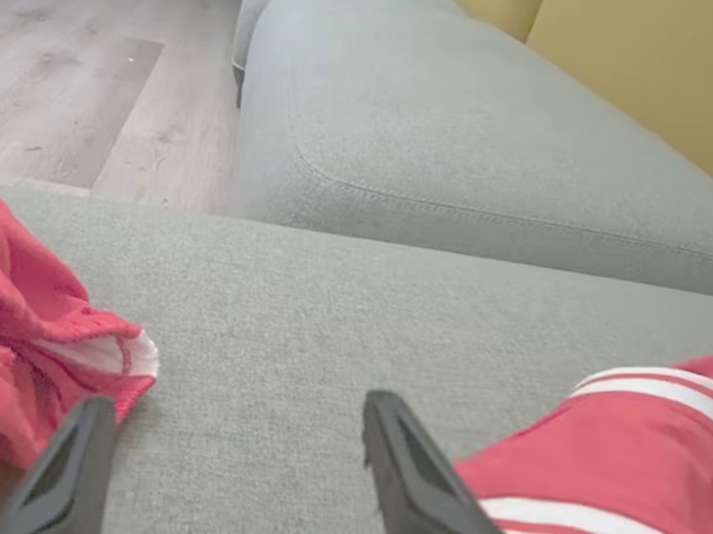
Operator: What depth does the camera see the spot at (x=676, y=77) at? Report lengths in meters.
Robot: 1.083 meters
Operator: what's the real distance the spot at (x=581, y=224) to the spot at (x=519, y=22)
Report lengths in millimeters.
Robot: 1179 millimeters
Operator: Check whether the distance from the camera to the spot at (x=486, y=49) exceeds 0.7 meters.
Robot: yes
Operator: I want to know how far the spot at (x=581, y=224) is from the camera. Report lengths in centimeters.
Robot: 65.4 centimeters
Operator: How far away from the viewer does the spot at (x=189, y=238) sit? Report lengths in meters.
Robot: 0.355 meters
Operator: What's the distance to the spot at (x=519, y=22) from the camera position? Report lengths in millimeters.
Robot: 1692 millimeters
